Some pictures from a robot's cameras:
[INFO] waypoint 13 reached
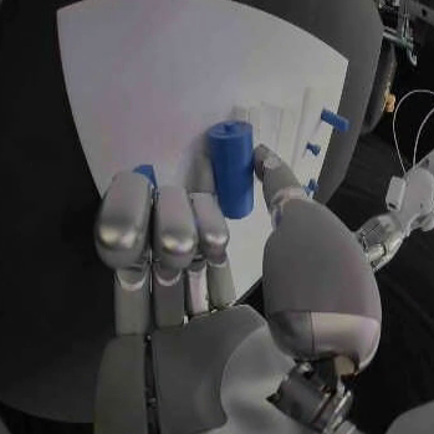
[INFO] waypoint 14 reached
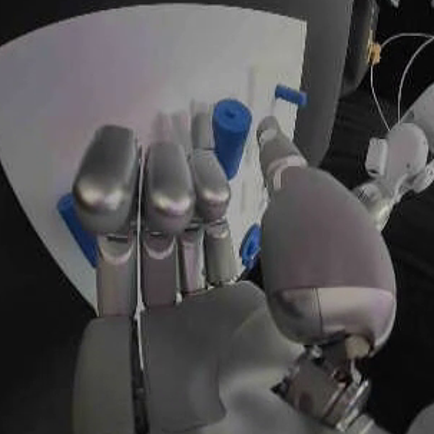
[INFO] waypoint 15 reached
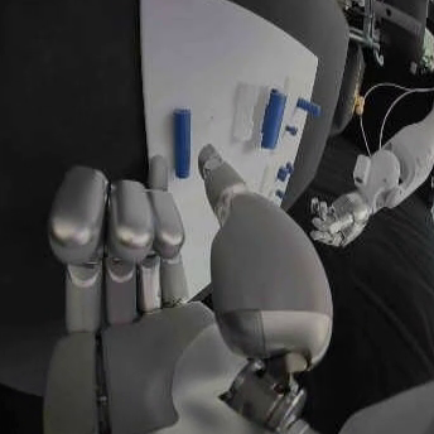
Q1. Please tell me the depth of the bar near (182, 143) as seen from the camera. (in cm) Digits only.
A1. 13

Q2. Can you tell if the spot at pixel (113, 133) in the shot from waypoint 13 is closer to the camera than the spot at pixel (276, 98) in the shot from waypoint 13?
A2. Yes.

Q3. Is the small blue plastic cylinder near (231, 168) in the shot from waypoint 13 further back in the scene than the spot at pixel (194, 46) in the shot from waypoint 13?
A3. Yes.

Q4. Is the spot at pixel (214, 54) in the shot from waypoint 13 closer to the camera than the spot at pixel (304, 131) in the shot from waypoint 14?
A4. Yes.

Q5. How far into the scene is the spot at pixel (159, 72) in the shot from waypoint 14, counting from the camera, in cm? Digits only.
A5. 11

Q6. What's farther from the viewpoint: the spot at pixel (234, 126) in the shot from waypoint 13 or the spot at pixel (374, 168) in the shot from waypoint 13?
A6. spot at pixel (374, 168) in the shot from waypoint 13

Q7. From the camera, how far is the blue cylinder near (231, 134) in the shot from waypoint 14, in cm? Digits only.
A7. 14

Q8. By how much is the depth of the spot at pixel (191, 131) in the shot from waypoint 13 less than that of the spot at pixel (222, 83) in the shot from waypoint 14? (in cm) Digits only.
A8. 5

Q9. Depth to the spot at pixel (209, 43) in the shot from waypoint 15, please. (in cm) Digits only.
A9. 12

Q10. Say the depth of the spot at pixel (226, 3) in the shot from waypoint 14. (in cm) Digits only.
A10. 12

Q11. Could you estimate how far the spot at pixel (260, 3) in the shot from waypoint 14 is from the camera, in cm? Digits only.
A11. 14

